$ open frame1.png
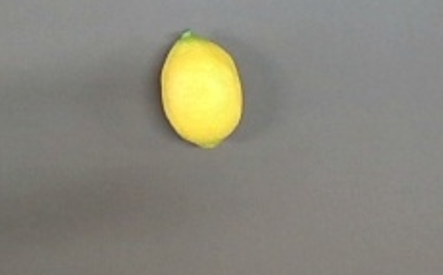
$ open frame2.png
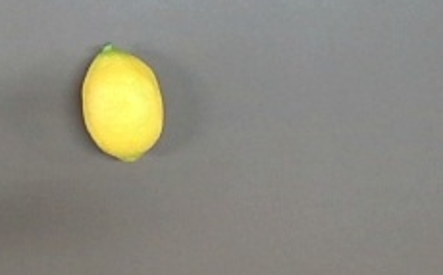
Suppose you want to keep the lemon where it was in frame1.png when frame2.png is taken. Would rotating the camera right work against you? Yes
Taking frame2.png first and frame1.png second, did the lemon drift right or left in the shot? Right
